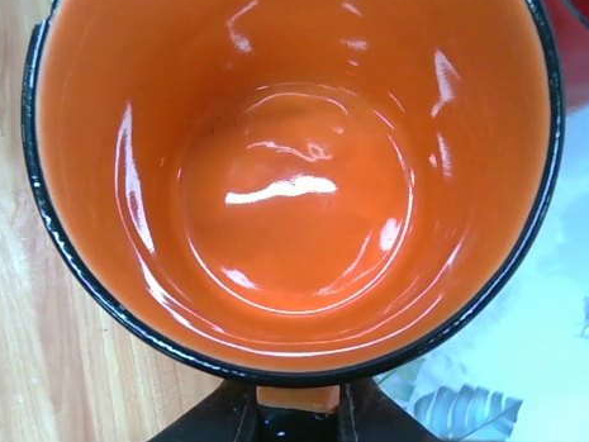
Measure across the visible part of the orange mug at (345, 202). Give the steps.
Real span ≈ 8.6 cm
Edges: (37, 202), (547, 202)
Apparent span = 547 − 37 = 510 px
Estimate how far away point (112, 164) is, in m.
0.112
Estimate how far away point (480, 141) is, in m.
0.112
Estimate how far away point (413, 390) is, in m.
0.243
